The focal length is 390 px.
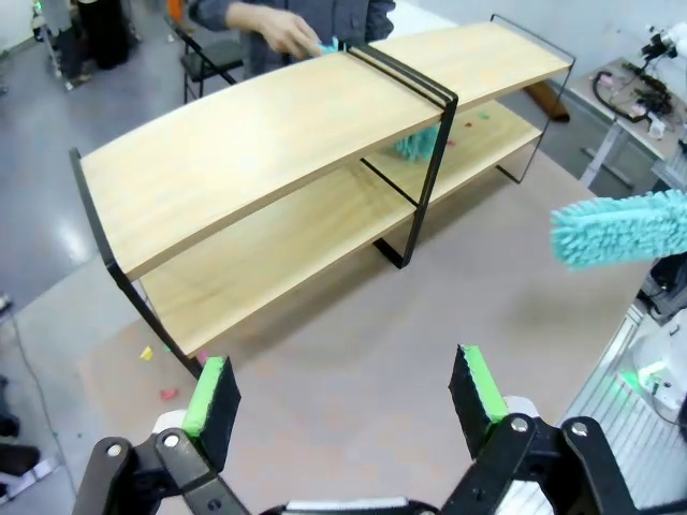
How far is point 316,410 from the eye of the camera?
0.565m

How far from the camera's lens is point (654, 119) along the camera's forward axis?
1.364 meters

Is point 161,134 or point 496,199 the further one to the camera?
point 496,199

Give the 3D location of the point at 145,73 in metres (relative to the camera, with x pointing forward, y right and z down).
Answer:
(2.731, -1.674, -1.607)

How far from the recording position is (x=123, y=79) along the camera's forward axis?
8.794 feet

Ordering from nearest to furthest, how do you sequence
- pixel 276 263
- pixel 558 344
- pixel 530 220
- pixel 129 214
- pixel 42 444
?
pixel 129 214 < pixel 276 263 < pixel 558 344 < pixel 530 220 < pixel 42 444

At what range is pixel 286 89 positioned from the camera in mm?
447

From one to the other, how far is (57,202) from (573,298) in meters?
2.540

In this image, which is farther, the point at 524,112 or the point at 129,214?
the point at 524,112

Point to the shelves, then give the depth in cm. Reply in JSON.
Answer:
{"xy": [268, 138], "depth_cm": 38.7}

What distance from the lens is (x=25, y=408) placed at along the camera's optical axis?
118.7 cm

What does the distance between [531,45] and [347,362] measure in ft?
2.259

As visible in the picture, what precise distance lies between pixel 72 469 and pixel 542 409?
149.3 cm

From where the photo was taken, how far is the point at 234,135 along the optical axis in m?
0.390

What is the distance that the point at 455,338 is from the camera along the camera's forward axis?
0.643 metres

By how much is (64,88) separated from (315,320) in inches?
142.66

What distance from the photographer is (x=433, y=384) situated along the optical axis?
597 mm

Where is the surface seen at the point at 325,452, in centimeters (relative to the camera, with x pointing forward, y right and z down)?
(52.9, -2.6, 27.9)
